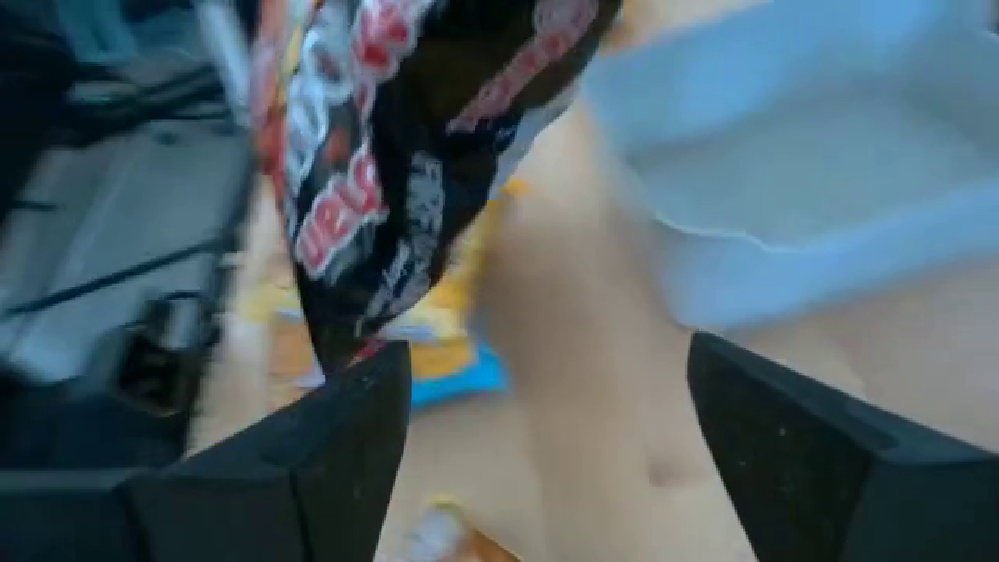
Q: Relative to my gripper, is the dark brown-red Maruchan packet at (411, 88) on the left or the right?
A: Left.
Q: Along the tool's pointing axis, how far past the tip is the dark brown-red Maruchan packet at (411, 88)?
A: About 0.011 m.
